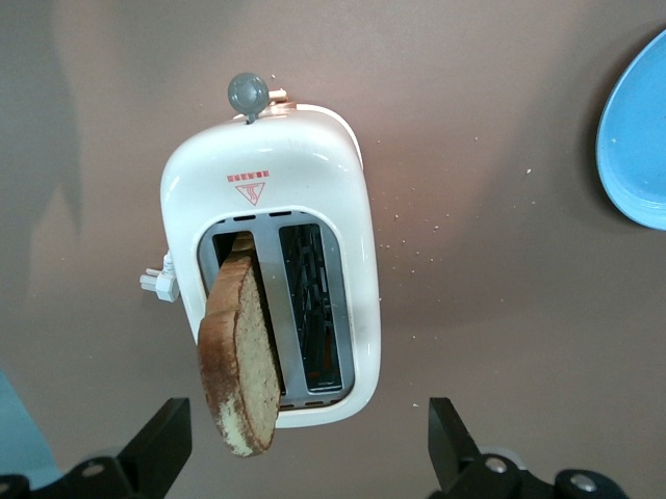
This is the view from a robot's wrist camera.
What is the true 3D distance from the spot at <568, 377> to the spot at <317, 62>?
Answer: roughly 45.8 centimetres
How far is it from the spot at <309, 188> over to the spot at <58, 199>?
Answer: roughly 31.0 centimetres
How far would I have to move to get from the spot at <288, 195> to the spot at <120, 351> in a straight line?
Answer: roughly 35.5 centimetres
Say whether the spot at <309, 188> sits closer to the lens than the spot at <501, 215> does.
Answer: yep
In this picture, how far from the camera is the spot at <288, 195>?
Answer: roughly 23.2 centimetres
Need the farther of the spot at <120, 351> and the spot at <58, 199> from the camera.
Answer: the spot at <120, 351>
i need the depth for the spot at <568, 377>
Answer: roughly 48.7 centimetres
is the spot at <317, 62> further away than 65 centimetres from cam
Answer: nope
